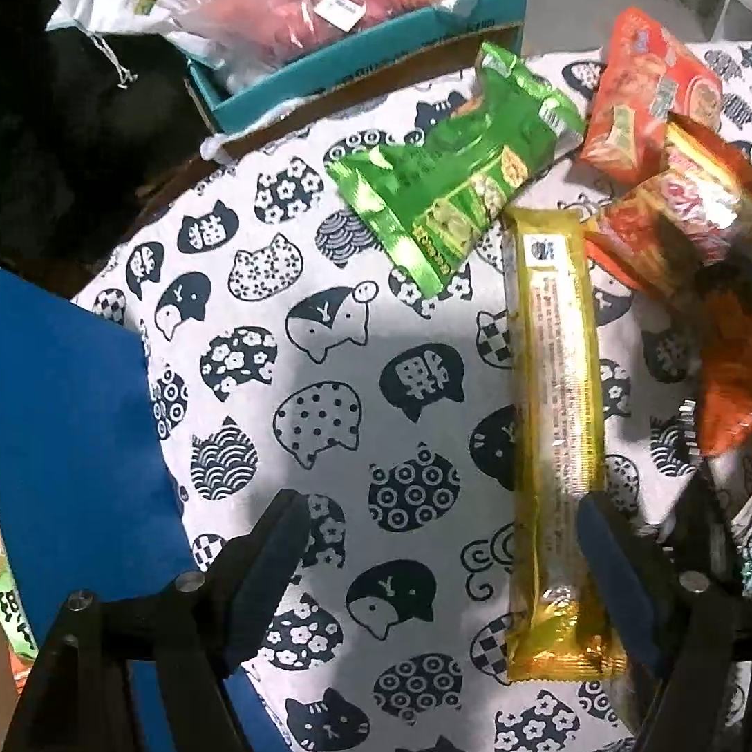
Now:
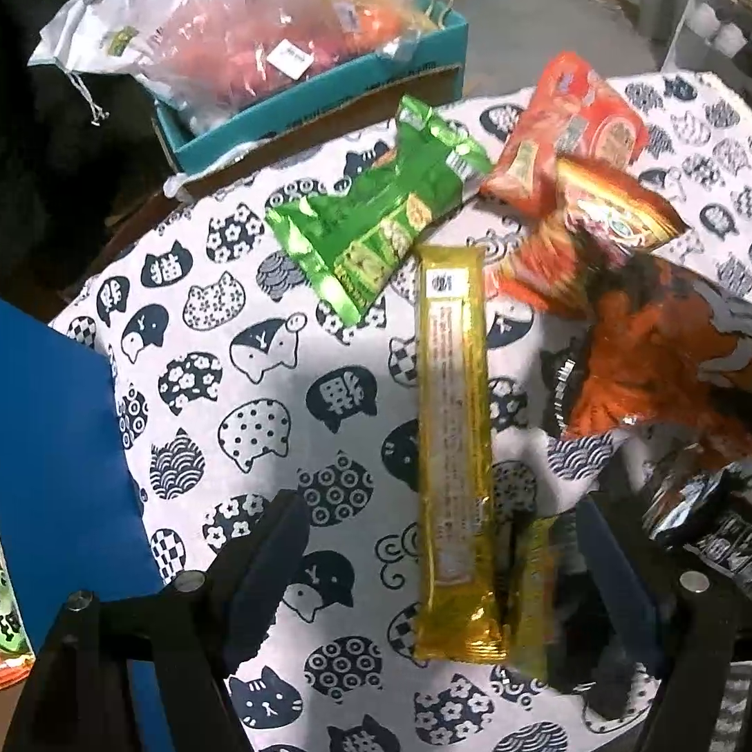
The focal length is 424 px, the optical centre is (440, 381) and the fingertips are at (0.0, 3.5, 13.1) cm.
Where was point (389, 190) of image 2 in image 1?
[481, 140]
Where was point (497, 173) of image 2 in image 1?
[595, 134]
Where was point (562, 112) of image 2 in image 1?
[648, 73]
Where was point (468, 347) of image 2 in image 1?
[577, 325]
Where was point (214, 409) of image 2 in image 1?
[268, 394]
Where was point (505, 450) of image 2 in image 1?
[609, 443]
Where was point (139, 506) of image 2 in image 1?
[179, 507]
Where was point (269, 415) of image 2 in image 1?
[335, 401]
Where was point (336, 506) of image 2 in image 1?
[417, 508]
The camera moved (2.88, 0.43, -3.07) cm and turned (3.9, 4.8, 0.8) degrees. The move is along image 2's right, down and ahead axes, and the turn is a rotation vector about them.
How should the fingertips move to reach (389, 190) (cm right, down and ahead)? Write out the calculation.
In image 1: (481, 140)
Lens distortion: too large to triangulate
Depth by eye ≈ 20.5 cm
Right of the camera ≈ -2.7 cm
Down from the camera ≈ -10.0 cm
From the fingertips = (right, down, depth) - fingertips = (-2.7, -10.0, 20.5) - (0.0, 3.5, 13.1) = (-2.7, -13.5, 7.4) cm
Between the fingers? no
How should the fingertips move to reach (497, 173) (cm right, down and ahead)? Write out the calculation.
In image 1: (595, 134)
Lens distortion: too large to triangulate
Depth by eye ≈ 22.6 cm
Right of the camera ≈ 3.4 cm
Down from the camera ≈ -12.2 cm
From the fingertips = (right, down, depth) - fingertips = (3.4, -12.2, 22.6) - (0.0, 3.5, 13.1) = (3.4, -15.7, 9.5) cm
Between the fingers? no
